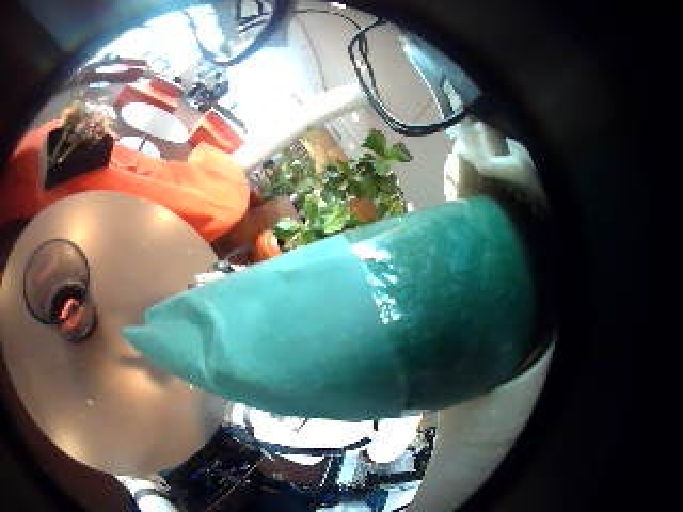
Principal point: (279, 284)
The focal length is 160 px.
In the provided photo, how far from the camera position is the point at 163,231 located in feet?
1.682

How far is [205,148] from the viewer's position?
1.661 metres

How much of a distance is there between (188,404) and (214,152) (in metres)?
2.764

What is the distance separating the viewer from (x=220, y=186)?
1.629 metres

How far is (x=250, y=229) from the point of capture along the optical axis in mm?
2651

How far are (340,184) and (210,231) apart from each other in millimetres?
1568

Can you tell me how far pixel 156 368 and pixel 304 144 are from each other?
582.9cm

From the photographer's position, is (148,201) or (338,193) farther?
(338,193)

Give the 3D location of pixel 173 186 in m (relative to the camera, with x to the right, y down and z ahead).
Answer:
(-0.620, -0.593, 0.764)

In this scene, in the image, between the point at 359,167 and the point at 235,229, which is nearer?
the point at 359,167

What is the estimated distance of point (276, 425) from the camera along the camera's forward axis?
0.379 metres

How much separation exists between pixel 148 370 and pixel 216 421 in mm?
277

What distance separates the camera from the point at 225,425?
44.6 cm

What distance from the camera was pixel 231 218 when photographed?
1584mm

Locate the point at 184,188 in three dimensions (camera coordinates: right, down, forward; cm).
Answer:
(-58.9, -61.4, 83.9)

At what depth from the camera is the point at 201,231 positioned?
45.43 inches

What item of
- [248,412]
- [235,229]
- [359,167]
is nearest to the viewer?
[248,412]

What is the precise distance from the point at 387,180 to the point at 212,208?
4.982 feet

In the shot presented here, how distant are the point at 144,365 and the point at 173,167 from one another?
1.618 m

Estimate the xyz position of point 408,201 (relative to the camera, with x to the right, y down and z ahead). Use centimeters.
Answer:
(286.0, -180.0, 256.9)

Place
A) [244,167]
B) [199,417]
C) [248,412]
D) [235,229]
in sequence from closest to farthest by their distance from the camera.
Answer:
[199,417], [248,412], [235,229], [244,167]

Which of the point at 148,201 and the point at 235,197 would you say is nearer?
the point at 148,201

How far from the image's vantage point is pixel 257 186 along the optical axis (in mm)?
3244
